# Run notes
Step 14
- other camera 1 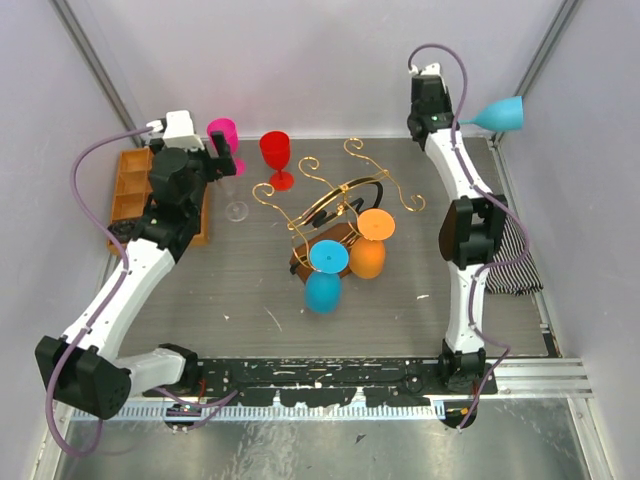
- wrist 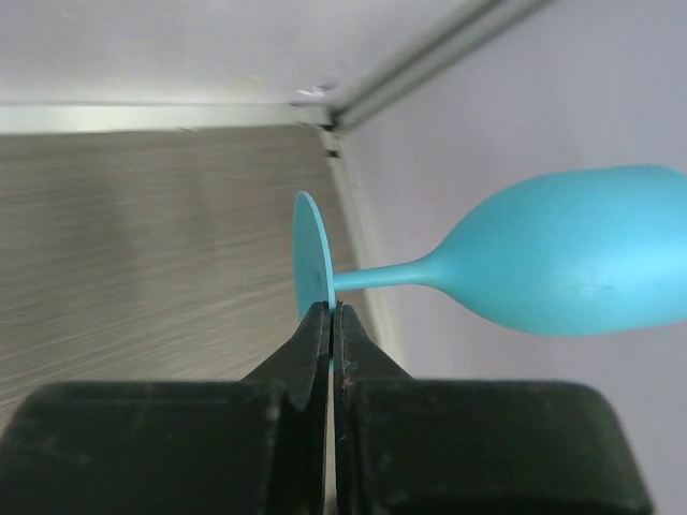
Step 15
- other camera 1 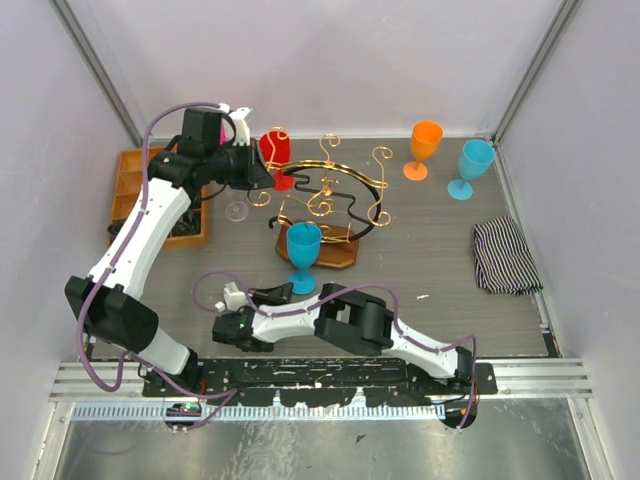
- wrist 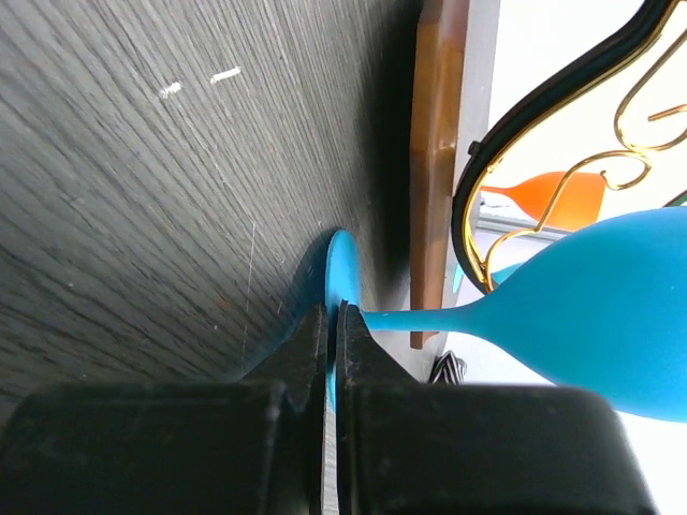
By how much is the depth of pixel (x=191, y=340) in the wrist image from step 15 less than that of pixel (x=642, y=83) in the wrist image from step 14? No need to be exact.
0.17 m.
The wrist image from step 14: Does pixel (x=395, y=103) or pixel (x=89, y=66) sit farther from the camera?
Pixel (x=395, y=103).
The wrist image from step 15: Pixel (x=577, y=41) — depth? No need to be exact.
0.56 m.
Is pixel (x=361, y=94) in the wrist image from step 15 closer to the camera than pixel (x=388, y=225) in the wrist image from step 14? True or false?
True.
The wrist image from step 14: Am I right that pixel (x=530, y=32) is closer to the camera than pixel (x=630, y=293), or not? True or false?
False.
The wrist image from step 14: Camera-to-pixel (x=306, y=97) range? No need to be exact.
0.42 m.
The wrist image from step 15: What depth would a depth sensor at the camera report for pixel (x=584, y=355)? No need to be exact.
0.15 m.
